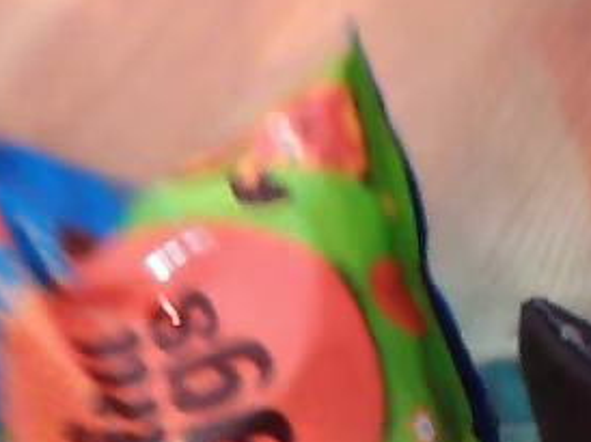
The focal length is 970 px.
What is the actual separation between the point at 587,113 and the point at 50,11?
0.109m

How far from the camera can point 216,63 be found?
194 mm

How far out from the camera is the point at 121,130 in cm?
19.0

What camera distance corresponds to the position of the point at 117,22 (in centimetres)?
19.8

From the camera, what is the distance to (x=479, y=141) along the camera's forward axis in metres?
0.188

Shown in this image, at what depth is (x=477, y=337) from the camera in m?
0.177

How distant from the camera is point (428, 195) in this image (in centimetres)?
18.5

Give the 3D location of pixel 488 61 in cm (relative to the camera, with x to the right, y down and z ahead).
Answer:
(3.7, -3.1, 19.3)

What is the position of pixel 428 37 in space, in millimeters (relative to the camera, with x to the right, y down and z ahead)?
(26, -36, 195)

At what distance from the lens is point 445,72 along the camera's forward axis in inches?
7.56

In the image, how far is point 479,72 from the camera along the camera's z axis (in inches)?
7.56

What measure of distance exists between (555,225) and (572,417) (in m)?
0.066

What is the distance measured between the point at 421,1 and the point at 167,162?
61mm

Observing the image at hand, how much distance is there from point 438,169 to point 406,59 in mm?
24

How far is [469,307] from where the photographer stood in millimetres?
179

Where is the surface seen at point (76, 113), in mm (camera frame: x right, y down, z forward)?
(-44, -21, 192)
